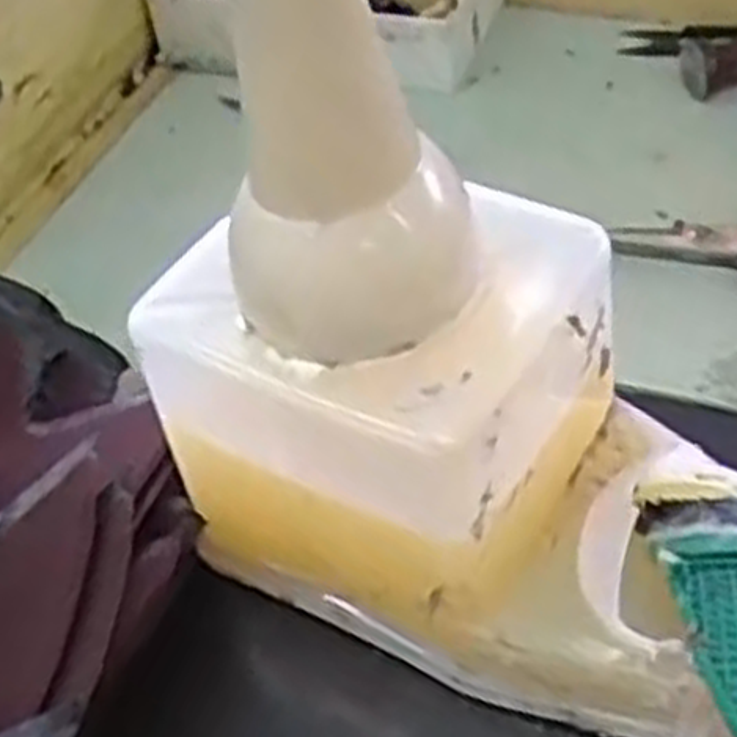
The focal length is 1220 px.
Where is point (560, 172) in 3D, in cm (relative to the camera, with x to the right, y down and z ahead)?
(10.6, -10.9, 66.9)

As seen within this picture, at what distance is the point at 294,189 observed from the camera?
12.38 inches

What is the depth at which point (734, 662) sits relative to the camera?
1.090 feet

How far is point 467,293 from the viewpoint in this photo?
1.124 feet

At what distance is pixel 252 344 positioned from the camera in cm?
34.9

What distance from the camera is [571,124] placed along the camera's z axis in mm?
669

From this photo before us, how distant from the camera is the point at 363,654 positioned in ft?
1.336

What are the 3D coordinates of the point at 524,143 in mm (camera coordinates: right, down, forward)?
(87, -126, 676)

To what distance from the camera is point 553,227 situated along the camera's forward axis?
0.360m

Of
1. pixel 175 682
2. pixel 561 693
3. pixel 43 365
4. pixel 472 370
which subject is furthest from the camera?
pixel 43 365

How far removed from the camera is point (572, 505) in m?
0.394

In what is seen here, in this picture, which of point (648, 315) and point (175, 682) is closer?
point (175, 682)

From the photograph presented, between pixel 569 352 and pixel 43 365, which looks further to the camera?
pixel 43 365

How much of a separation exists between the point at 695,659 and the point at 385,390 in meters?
0.116

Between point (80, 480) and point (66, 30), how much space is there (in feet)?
1.066

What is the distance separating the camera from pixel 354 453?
33.3cm

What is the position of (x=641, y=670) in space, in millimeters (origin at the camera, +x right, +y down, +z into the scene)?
(80, 88, 354)

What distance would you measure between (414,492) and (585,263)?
87 mm

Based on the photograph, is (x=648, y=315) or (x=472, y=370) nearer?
(x=472, y=370)

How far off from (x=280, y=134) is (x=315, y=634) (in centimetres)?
18.4

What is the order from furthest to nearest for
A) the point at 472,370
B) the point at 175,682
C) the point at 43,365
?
the point at 43,365 > the point at 175,682 > the point at 472,370

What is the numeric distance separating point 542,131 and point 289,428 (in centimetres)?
38.4

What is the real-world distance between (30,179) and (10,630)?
344 millimetres
